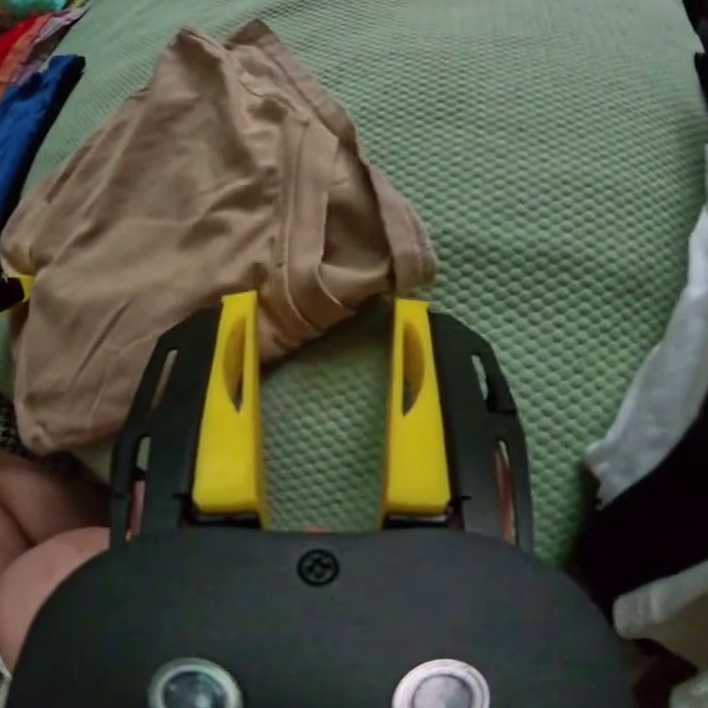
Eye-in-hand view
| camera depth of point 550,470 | 151 mm |
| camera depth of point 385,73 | 188 mm |
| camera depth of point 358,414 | 175 mm |
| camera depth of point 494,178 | 168 mm |
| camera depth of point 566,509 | 147 mm |
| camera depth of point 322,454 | 176 mm |
